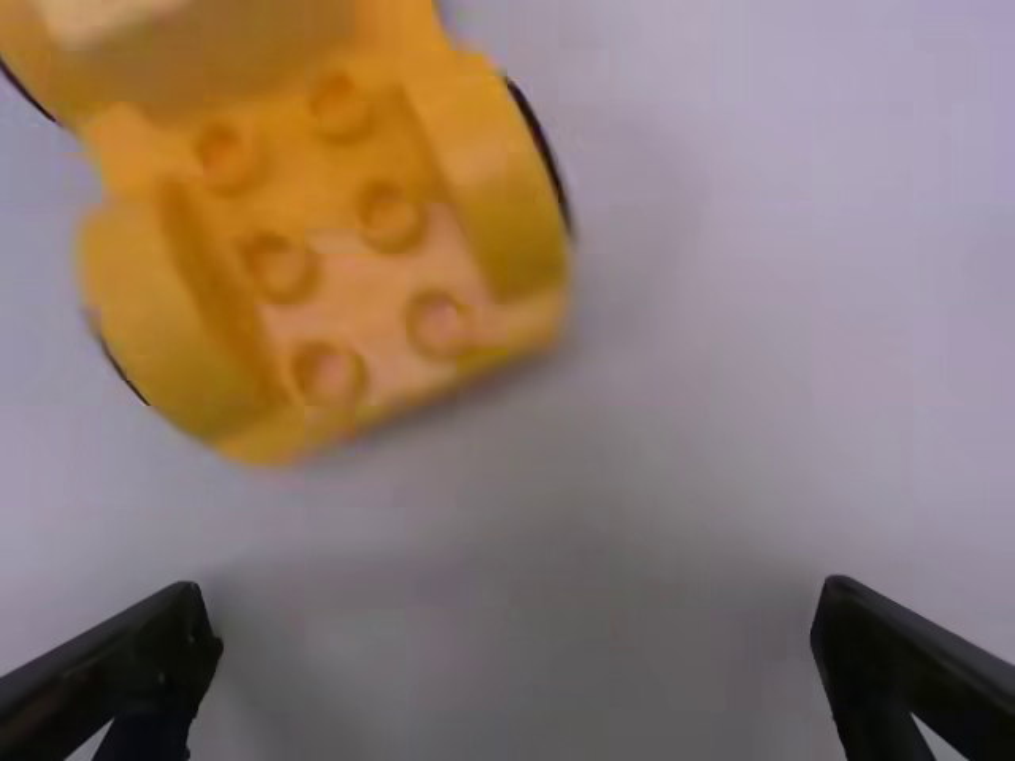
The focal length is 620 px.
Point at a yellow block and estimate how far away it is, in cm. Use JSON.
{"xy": [325, 241], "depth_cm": 7.9}
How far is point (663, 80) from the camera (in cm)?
10.4
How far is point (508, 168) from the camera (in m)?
0.070
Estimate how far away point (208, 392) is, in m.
0.074
